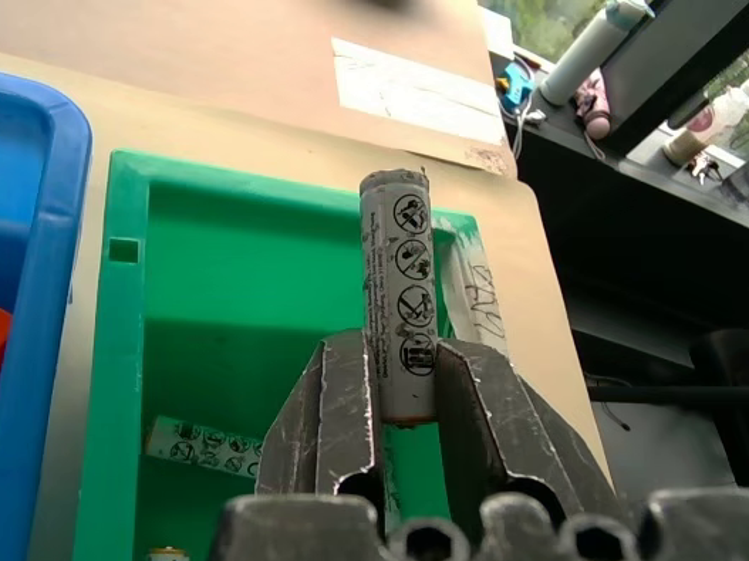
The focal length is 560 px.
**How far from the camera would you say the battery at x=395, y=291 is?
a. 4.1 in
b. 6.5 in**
a

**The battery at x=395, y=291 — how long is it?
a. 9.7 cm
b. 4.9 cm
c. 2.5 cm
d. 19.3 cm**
b

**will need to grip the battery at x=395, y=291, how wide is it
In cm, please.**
1.3 cm

